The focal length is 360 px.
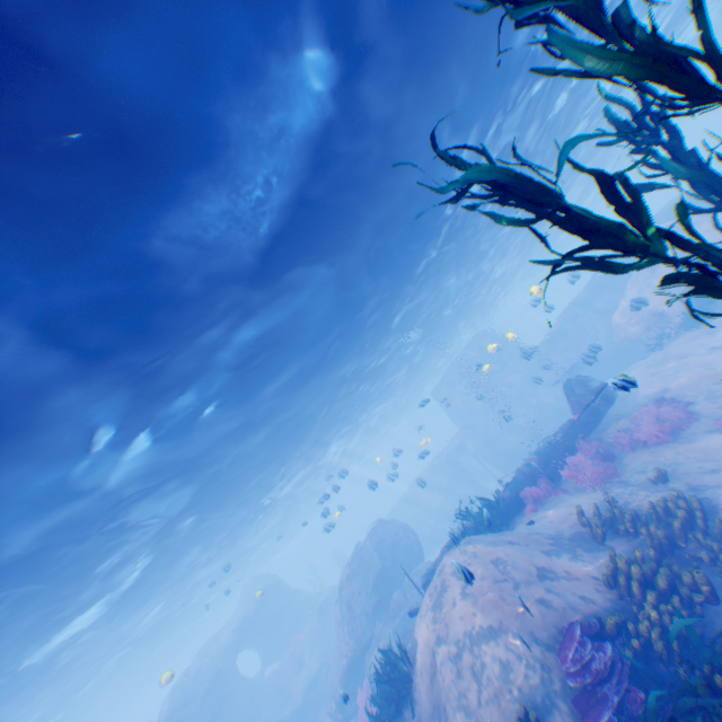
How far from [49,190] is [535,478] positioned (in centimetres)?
1548

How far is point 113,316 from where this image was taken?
7742 mm

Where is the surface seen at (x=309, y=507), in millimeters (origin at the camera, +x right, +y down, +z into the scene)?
(-6550, 18641, 46062)

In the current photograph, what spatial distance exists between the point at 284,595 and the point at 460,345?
32.6 m

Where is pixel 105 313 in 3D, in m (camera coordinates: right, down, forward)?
(-5.35, -1.00, 7.55)

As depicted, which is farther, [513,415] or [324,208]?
[513,415]

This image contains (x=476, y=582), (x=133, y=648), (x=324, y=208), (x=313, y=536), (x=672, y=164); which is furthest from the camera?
(x=313, y=536)

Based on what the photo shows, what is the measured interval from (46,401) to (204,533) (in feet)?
58.0

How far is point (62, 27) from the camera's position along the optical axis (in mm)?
4508

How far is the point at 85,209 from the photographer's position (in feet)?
19.7

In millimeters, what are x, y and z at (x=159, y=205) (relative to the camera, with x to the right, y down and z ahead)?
(-3822, -2944, 6852)

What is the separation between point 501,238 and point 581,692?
960 inches

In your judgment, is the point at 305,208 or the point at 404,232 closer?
the point at 305,208

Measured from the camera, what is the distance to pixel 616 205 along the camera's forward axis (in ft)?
9.55

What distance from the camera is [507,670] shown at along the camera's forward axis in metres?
7.24

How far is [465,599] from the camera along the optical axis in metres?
8.81

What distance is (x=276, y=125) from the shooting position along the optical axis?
24.5ft

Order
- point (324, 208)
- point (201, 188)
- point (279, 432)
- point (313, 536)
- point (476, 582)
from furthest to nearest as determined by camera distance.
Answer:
point (313, 536)
point (279, 432)
point (324, 208)
point (476, 582)
point (201, 188)

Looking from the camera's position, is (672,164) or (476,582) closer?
(672,164)

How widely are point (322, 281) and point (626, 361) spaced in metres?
25.3

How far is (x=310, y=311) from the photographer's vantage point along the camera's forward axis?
13484 mm

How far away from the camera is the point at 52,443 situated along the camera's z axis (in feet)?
29.3

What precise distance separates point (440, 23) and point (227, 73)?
5851 millimetres
